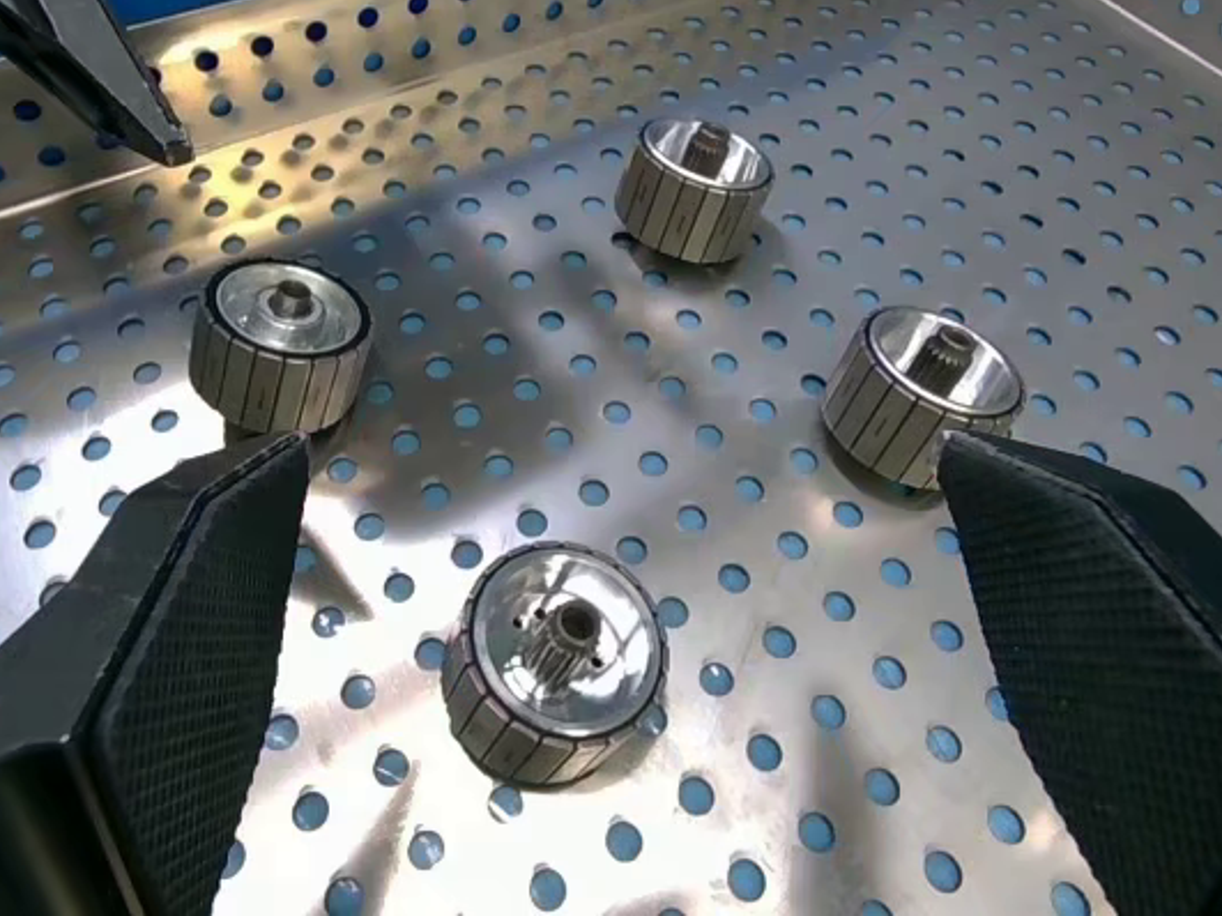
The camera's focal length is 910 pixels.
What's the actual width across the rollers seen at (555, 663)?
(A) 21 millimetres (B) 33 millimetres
(B) 33 millimetres
